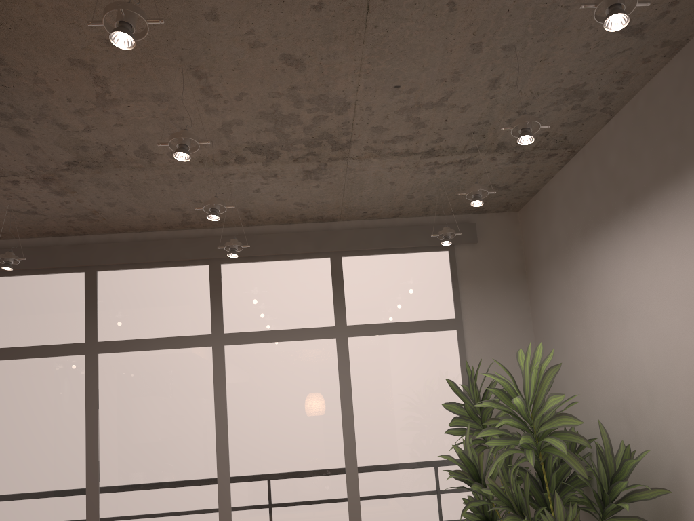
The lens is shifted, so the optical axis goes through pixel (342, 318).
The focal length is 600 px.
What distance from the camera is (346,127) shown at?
345 cm

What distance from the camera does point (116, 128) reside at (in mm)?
3271

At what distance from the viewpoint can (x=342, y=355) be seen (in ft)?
16.2

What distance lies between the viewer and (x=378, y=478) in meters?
4.81

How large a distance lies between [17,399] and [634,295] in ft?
14.9

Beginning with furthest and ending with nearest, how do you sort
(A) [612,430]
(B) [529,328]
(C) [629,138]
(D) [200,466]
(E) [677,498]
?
1. (B) [529,328]
2. (D) [200,466]
3. (A) [612,430]
4. (C) [629,138]
5. (E) [677,498]

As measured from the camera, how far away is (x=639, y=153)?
3.32 metres

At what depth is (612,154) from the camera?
361 centimetres

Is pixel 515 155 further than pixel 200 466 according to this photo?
No

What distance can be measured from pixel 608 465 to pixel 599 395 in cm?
88

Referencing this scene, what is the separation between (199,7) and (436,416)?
352 cm

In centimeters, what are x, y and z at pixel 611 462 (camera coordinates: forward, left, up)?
(319, -144, -77)

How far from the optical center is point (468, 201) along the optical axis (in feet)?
16.0

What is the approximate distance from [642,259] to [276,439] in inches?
116

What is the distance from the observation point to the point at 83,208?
441 cm

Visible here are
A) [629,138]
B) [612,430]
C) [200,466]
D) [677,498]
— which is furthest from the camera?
[200,466]

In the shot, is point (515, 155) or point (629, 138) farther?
point (515, 155)

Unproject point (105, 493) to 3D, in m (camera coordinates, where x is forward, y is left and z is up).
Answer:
(4.69, 1.86, -1.37)

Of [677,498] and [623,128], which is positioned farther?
[623,128]

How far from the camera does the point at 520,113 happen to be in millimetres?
3441

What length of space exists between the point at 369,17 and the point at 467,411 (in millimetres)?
2794

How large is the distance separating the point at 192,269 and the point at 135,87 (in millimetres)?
2249

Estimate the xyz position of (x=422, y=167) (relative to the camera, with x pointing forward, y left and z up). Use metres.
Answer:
(4.12, -0.55, 1.04)
